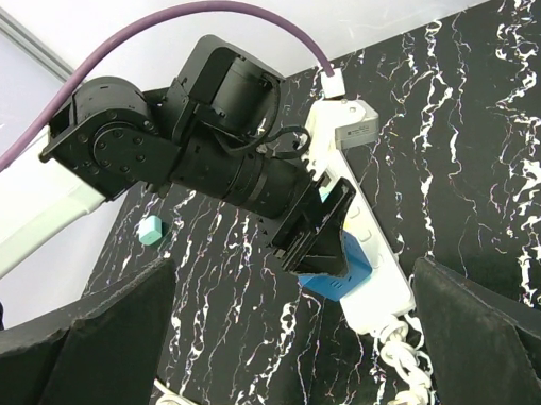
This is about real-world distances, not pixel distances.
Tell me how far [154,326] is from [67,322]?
41 mm

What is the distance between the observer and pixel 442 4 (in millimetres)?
681

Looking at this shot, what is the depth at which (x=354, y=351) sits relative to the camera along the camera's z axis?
18.48 inches

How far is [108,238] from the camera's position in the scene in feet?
3.108

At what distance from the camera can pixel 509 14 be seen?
0.610 m

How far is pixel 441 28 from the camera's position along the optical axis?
2.240 ft

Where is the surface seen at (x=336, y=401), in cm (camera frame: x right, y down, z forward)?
(7.3, 22.1, 45.0)

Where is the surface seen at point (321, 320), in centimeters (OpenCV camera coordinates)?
(6.4, 14.9, 51.7)

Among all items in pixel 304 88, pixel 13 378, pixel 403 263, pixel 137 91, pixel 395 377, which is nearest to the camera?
pixel 13 378

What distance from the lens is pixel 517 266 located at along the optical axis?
41.3 centimetres

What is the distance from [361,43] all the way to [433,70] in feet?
0.611

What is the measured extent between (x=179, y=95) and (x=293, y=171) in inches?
4.57

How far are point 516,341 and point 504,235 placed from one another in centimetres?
42.0

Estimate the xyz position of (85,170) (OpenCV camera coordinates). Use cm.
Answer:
(-12.8, -2.2, 29.7)

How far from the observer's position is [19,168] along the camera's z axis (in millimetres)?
301

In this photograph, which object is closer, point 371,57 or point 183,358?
point 183,358

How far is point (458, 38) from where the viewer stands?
64.5 cm

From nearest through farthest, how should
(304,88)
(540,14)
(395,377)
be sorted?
(395,377), (540,14), (304,88)

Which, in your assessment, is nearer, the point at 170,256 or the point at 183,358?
the point at 183,358

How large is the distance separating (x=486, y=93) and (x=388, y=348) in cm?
37.6

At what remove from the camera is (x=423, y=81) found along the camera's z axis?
2.101 feet

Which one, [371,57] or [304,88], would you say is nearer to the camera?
[371,57]

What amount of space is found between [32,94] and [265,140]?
79.5cm
